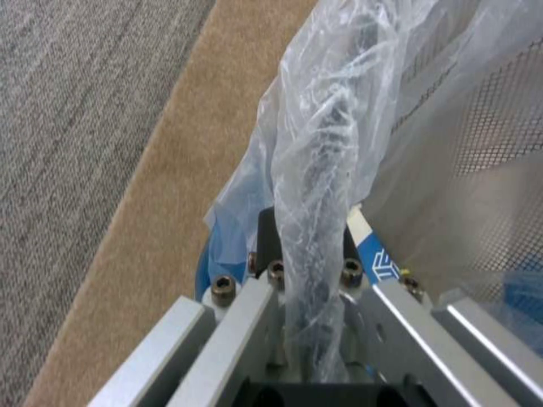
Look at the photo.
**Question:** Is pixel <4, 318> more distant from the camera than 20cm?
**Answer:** Yep.

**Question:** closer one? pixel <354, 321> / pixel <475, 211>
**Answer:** Pixel <354, 321>.

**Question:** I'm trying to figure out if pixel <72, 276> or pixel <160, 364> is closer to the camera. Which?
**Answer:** Pixel <160, 364>.

